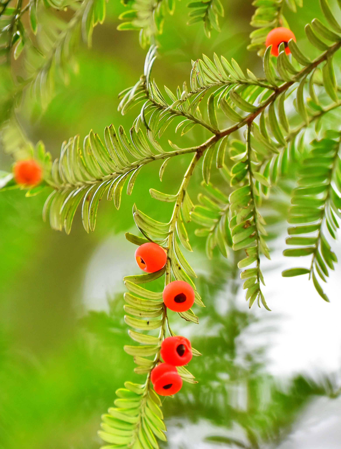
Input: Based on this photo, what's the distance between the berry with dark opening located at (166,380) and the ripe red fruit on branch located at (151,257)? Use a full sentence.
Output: From the berry with dark opening located at (166,380) to the ripe red fruit on branch located at (151,257) it is 3.7 centimeters.
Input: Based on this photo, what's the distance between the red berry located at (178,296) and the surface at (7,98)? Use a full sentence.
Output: From the red berry located at (178,296) to the surface at (7,98) it is 8.3 centimeters.
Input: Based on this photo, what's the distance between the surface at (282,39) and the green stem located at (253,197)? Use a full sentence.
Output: From the surface at (282,39) to the green stem located at (253,197) it is 6.3 centimeters.
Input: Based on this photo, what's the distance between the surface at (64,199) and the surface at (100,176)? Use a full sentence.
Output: From the surface at (64,199) to the surface at (100,176) it is 1.4 centimeters.
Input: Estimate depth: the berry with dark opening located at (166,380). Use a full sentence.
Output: Along the camera's viewing axis, the berry with dark opening located at (166,380) is 13.3 centimeters out.
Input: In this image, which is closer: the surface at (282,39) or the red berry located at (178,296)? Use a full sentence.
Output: Of the surface at (282,39) and the red berry located at (178,296), the camera is closer to the red berry located at (178,296).
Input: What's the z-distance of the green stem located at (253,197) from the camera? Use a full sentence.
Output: The green stem located at (253,197) is at a depth of 15.3 centimeters.
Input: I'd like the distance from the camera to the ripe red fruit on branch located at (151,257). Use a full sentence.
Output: The ripe red fruit on branch located at (151,257) sits 13.9 centimeters from the camera.
